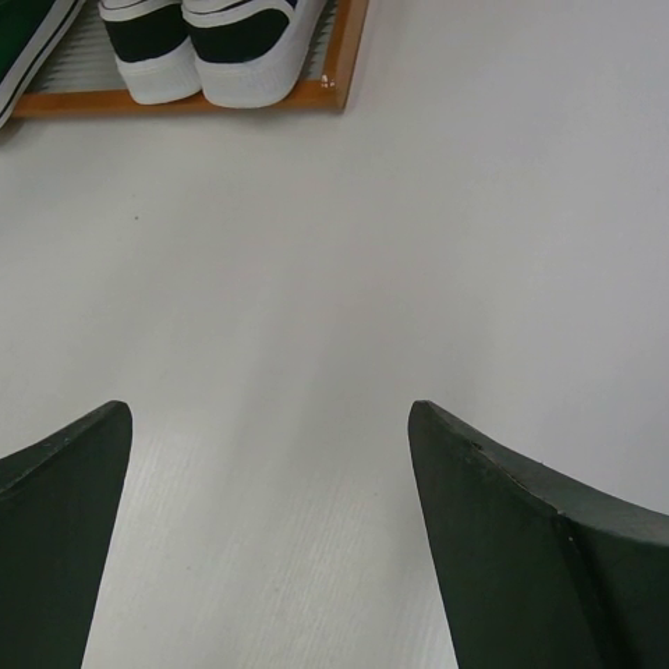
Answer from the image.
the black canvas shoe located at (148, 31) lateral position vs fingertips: 95 mm left.
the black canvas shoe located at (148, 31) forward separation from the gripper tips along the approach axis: 352 mm.
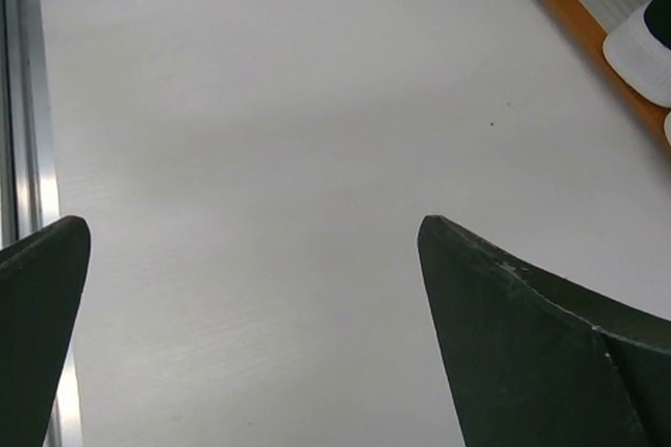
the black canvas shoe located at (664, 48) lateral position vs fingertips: 275 mm right.
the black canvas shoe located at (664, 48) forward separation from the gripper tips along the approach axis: 215 mm.
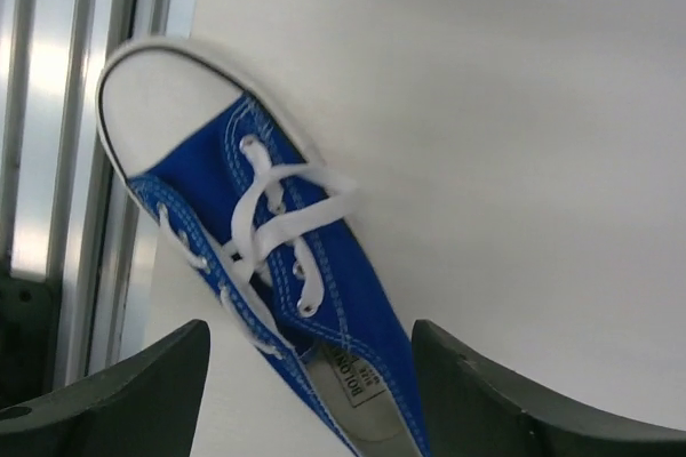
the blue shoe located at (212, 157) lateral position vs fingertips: 45 mm left.
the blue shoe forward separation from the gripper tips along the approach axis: 92 mm.
